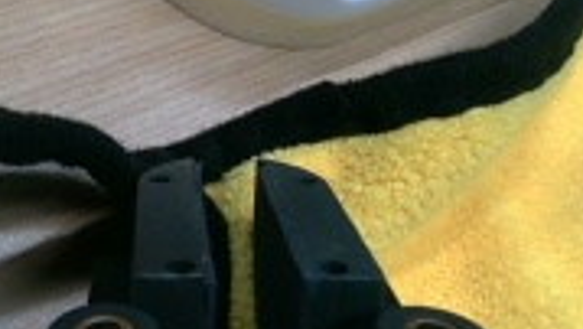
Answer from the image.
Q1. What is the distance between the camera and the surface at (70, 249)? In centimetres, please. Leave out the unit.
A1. 10.6

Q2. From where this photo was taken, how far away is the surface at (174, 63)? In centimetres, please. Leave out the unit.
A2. 13.8

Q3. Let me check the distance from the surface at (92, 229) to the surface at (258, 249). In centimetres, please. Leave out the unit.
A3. 2.5

